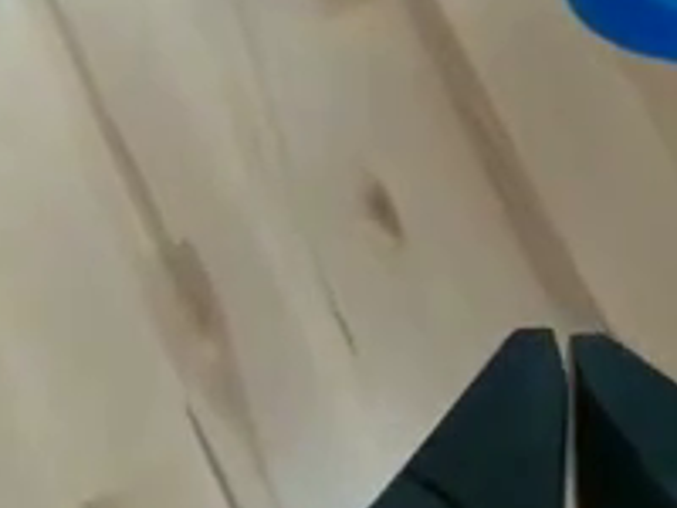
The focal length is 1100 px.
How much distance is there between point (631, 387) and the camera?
9.0 cm

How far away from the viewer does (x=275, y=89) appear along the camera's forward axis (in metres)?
0.377

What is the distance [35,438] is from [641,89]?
0.743 ft

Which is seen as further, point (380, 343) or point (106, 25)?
point (106, 25)

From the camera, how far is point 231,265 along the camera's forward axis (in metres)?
0.370

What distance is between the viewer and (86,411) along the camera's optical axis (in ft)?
1.220

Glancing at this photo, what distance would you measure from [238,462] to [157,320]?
53mm

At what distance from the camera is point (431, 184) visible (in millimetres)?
362

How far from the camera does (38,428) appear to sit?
0.374 meters

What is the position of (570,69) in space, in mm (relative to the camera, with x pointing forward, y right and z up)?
(359, 77, 61)

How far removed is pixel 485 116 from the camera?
0.362 m

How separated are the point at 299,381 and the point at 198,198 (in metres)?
0.070

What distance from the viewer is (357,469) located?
352 millimetres

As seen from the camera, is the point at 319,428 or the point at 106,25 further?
the point at 106,25

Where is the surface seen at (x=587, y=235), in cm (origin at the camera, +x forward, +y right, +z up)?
(35.0, 8.0, 0.6)

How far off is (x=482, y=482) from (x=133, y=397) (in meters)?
0.307

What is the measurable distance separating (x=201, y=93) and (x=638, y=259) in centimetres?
15.6

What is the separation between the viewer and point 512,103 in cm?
36.1

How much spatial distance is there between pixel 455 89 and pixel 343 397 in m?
0.107

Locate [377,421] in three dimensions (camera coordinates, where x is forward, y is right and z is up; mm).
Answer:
(353, 13, -52)
